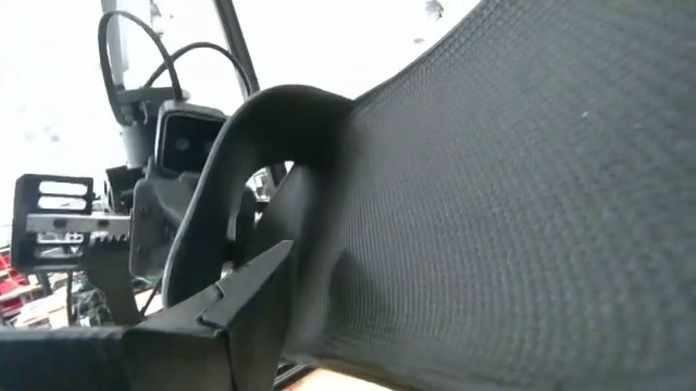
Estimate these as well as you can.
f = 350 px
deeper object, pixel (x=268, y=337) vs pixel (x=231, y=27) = Pixel (x=231, y=27)
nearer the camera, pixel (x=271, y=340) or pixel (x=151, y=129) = Pixel (x=271, y=340)
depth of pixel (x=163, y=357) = 4.2 cm
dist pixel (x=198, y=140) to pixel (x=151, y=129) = 4.8 cm
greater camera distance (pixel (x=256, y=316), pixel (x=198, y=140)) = Pixel (x=198, y=140)
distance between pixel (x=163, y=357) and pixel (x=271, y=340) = 4.1 cm
